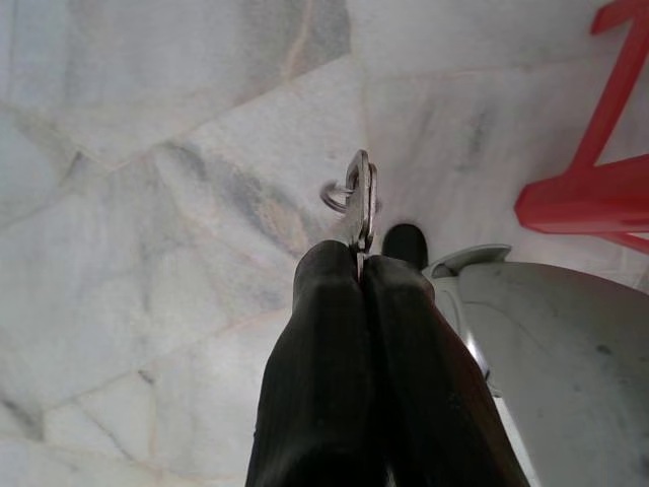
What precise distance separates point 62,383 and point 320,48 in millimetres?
708

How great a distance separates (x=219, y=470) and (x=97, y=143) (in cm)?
58.3

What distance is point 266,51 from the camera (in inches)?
24.70

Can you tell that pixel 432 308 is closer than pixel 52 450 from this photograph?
Yes

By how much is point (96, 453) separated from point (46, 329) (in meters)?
0.234

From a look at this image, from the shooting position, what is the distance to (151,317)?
68.4cm

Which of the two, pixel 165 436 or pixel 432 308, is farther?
pixel 165 436

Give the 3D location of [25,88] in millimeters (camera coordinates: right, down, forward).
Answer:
(-496, -255, 671)

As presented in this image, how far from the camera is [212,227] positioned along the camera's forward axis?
26.03 inches

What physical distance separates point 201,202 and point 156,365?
0.287 meters

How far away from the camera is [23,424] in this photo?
72.2 cm

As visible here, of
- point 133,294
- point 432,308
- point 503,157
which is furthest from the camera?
point 133,294

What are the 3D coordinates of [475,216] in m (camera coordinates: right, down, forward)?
(0.224, -0.041, 0.622)

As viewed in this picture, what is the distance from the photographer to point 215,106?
0.643 metres

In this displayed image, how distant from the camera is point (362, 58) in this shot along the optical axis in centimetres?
61.6

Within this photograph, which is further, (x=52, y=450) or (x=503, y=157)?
(x=52, y=450)

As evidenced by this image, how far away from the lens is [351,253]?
0.313 feet

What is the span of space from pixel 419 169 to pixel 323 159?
5.76 inches

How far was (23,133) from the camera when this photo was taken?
26.71 inches

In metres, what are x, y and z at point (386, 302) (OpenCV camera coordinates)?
(0.010, 0.010, 0.070)

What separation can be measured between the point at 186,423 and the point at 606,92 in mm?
785

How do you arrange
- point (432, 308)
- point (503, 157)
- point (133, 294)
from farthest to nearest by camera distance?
point (133, 294), point (503, 157), point (432, 308)

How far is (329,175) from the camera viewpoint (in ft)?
2.087
